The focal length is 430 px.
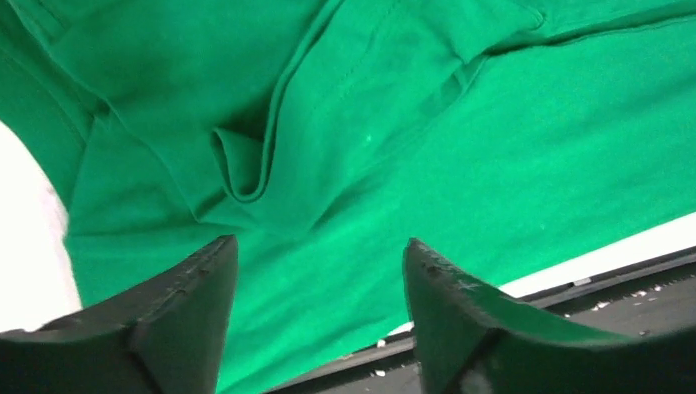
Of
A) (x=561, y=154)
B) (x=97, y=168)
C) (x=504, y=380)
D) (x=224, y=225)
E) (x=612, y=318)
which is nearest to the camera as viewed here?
(x=504, y=380)

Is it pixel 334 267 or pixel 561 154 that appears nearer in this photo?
pixel 334 267

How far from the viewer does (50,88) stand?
0.500 feet

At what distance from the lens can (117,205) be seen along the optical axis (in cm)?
17.2

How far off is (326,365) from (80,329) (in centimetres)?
18.9

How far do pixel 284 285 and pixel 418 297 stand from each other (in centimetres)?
9.9

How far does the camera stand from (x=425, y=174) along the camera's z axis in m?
0.22

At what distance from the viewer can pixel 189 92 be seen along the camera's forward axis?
168mm

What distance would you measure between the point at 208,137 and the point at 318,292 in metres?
0.09

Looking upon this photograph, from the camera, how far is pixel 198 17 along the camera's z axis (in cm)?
16.1

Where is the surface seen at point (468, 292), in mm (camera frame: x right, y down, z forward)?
(26, 21, 95)

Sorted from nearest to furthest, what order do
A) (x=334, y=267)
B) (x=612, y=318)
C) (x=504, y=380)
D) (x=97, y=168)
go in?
(x=504, y=380) < (x=97, y=168) < (x=334, y=267) < (x=612, y=318)

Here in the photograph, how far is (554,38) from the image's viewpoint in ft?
0.73

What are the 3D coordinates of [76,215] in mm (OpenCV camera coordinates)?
(-111, 8, 169)

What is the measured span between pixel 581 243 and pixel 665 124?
0.283 feet

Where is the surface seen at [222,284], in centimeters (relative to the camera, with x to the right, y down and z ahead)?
(-3.8, 2.6, 12.8)

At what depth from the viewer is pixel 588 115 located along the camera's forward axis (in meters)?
0.24

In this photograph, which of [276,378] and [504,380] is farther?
[276,378]

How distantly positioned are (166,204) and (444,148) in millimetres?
135

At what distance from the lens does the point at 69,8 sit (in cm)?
14.6

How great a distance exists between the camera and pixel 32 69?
14.8 centimetres

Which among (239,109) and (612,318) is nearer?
(239,109)

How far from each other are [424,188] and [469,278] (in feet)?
0.39
